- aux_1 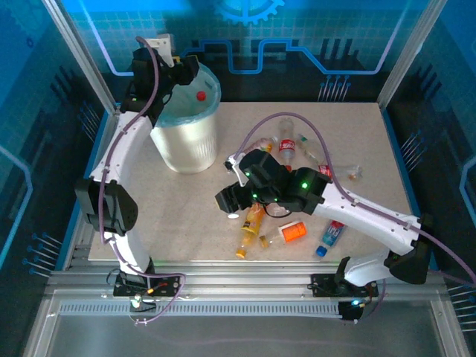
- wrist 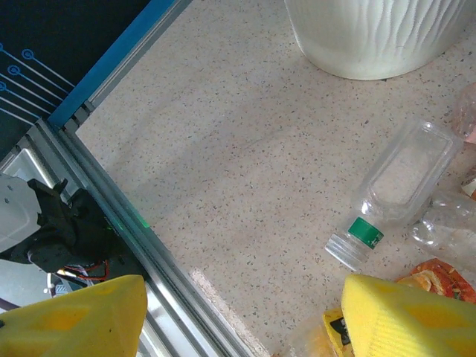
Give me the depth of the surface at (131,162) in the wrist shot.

0.466 meters

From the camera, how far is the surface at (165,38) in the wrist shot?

0.524 meters

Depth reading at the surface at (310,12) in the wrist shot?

0.310 meters

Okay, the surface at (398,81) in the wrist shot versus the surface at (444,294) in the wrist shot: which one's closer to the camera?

the surface at (444,294) in the wrist shot

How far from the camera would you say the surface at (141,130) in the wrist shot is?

0.478 meters

